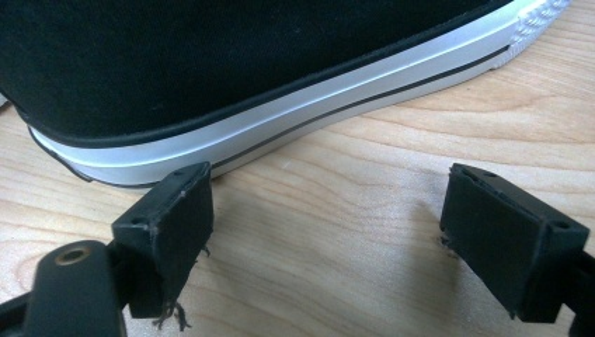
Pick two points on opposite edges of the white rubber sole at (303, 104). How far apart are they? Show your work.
Physical size: about 17.2 cm
Edge pixels: (69, 167), (528, 44)
Size in the image = sqrt((528 - 69)^2 + (167 - 44)^2) = 475 px
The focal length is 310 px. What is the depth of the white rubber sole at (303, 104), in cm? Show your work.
Depth = focal length * physical size / size in the image = 310 * 17.2 / 475 = 11.2 cm
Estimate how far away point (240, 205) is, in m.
0.105
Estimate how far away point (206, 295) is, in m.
0.092
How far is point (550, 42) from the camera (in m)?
0.143
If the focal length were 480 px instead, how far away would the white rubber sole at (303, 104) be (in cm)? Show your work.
Depth = focal length * physical size / size in the image = 480 * 17.2 / 475 = 17.4 cm
